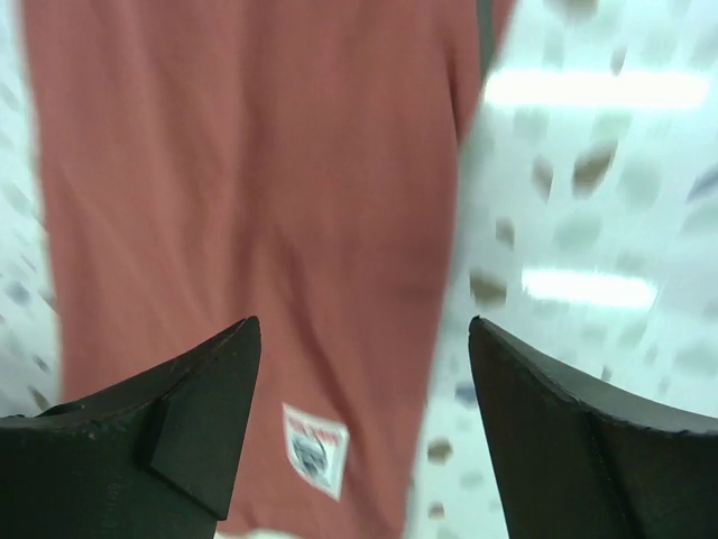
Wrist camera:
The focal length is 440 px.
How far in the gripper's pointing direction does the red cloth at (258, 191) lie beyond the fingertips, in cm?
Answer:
9.4 centimetres
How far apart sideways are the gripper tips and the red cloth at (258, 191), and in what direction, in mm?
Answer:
left: 54 millimetres
